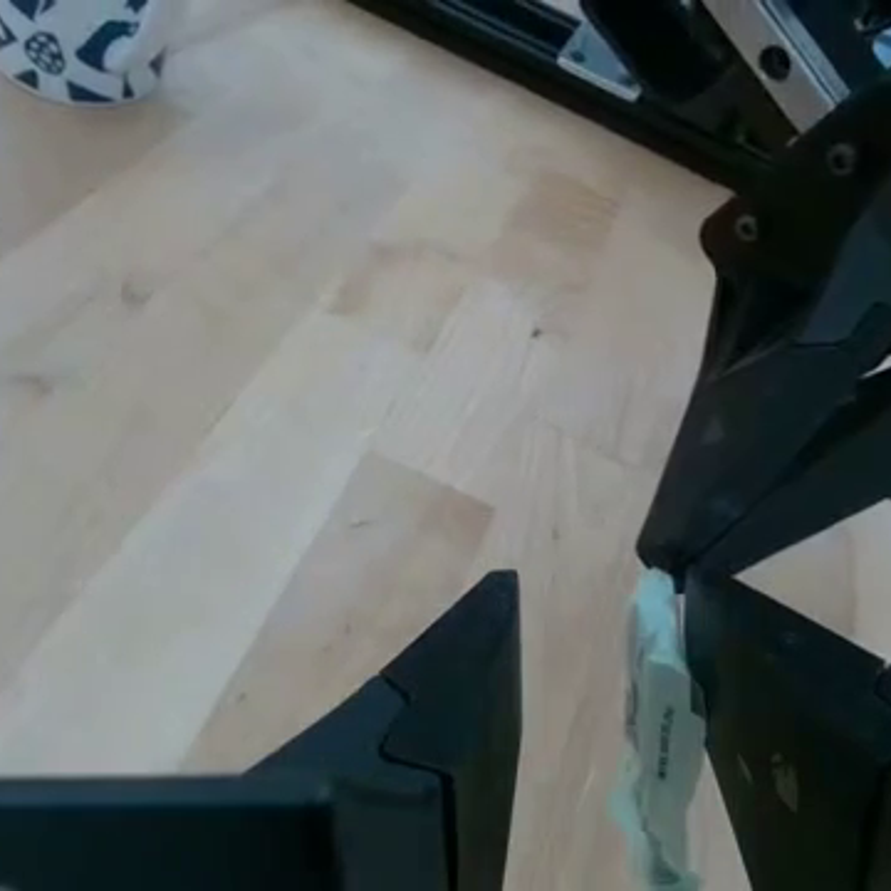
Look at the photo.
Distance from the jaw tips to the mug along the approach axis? 25.1 cm
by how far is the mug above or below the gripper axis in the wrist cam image up: 9.9 cm
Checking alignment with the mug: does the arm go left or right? left
